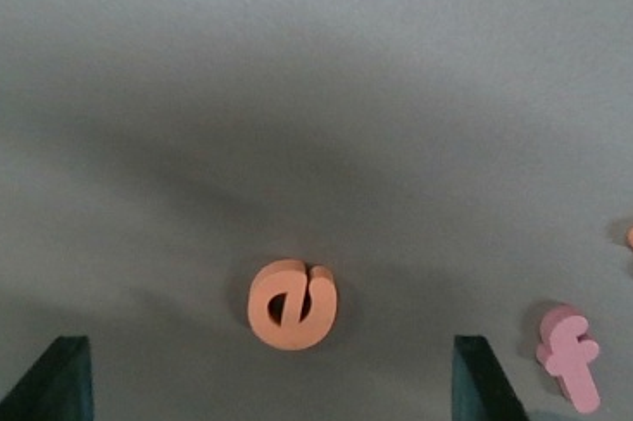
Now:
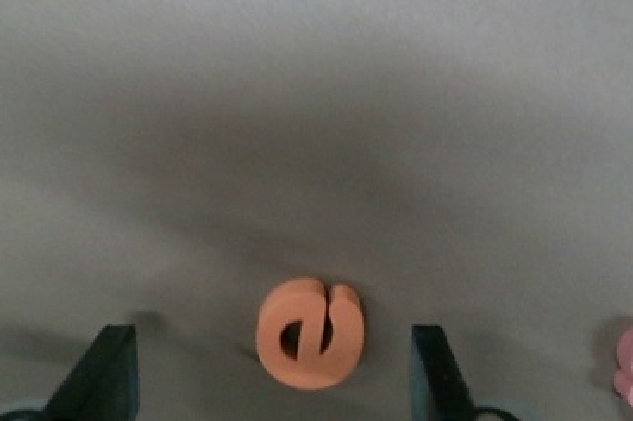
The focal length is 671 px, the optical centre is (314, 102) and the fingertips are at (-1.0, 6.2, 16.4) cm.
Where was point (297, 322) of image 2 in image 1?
[282, 295]
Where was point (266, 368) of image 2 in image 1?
[255, 332]
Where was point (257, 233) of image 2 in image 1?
[250, 219]
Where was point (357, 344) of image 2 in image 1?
[331, 314]
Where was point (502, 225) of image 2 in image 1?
[453, 221]
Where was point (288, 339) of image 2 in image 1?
[274, 308]
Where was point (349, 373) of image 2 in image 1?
[323, 338]
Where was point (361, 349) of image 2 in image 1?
[333, 318]
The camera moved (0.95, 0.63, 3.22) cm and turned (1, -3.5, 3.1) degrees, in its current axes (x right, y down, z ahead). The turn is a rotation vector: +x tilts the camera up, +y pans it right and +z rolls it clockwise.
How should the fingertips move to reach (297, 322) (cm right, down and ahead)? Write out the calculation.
Match in image 1: (282, 295)
Lens distortion: small
Without the rotation = (282, 295) rotated by (-1, 3.5, -3.1) degrees = (334, 308)
Disparity in x = 334 - 297 = 37 px
Pixels from centre = 334 - 314 = 20 px
Depth = (focal length * move right - pixels from centre * move ahead) / disparity = (671 * 0.95 - 20 * 3.22) / 37 = (637.45 - 64.4) / 37 = 573.05 / 37 = 15.5 cm
Right of the camera = (x - centre x) * depth / focal length = (297 - 314) * 15.5 / 671 = -0.4 cm
Down from the camera = (y - centre y) * depth / focal length = (322 - 102) * 15.5 / 671 = 5.1 cm
From the fingertips = (right, down, depth) - fingertips = (-0.4, 5.1, 15.5) - (-1.0, 6.2, 16.4) = (0.6, -1.1, -0.9) cm
Would closing now pinch that exact spot? maybe
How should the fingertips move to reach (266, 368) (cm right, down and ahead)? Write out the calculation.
Match in image 1: (255, 332)
Lens distortion: small
Without the rotation = (255, 332) rotated by (-1, 3.5, -3.1) degrees = (309, 346)
Disparity in x = 309 - 266 = 43 px
Pixels from centre = 309 - 314 = -5 px
Depth = (focal length * move right - pixels from centre * move ahead) / disparity = (671 * 0.95 - (-5) * 3.22) / 43 = (637.45 - (-16.1)) / 43 = 653.55 / 43 = 15.2 cm
Right of the camera = (x - centre x) * depth / focal length = (266 - 314) * 15.2 / 671 = -1.1 cm
Down from the camera = (y - centre y) * depth / focal length = (368 - 102) * 15.2 / 671 = 6.0 cm
From the fingertips = (right, down, depth) - fingertips = (-1.1, 6.0, 15.2) - (-1.0, 6.2, 16.4) = (-0.1, -0.2, -1.2) cm
Would closing now pinch that exact spot? yes
